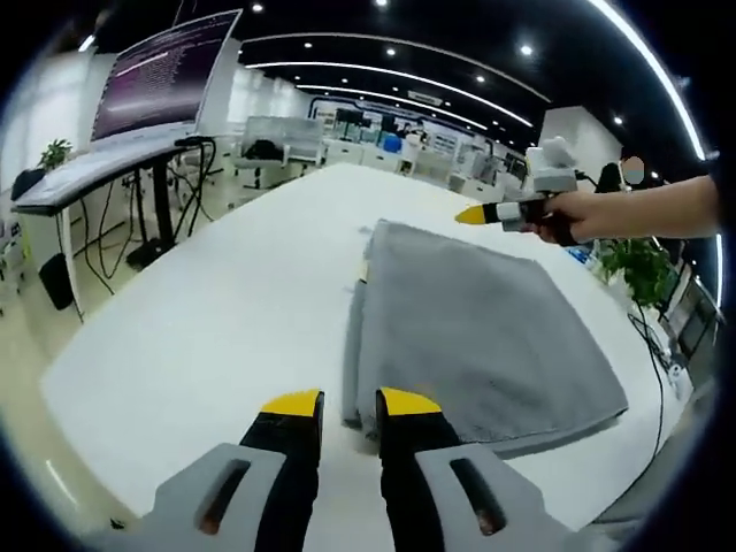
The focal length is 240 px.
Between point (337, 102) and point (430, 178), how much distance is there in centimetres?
450.7

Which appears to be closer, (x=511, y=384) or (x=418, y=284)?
(x=511, y=384)

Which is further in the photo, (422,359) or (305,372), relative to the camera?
(422,359)

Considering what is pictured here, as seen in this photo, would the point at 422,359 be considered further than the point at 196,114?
No

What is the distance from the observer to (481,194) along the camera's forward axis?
2.506 meters

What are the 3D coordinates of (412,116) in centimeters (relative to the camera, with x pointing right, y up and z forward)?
(128.2, 408.3, 502.3)

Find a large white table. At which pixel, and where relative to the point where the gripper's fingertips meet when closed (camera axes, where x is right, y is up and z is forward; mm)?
[207, 311], offset (-125, 25, 49)

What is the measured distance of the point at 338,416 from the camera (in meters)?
0.130

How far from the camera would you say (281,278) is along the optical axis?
231mm

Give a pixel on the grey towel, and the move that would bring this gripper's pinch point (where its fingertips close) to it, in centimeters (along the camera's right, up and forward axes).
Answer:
(472, 334), offset (11.2, -0.3, 9.4)

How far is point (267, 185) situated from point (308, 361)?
10.829 feet

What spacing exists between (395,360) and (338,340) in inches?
1.78

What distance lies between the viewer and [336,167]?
2.832ft

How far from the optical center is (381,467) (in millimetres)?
107

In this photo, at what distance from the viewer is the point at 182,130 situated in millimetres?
233

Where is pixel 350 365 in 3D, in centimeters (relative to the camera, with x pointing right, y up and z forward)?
(-0.8, -6.0, 16.6)

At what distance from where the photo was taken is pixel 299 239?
30.5 centimetres

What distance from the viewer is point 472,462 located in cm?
5.0

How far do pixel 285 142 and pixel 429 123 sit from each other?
4382 mm
